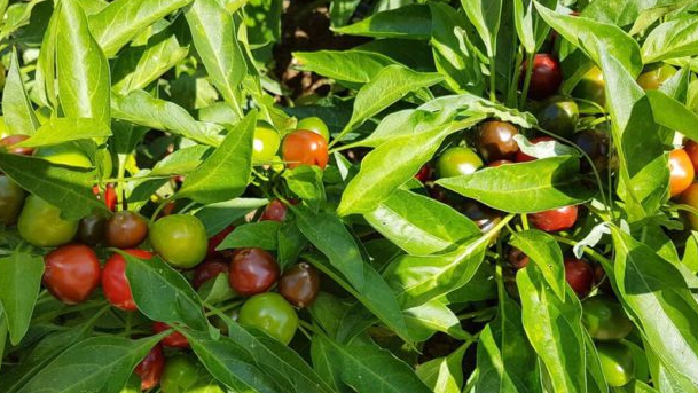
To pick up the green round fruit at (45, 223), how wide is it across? 2.5cm.
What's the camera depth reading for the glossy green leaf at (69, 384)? 40.1cm.
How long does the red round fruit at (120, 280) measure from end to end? 2.5cm.
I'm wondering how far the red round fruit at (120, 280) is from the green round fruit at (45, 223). 4.0cm.
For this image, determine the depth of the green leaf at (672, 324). 39.7cm.
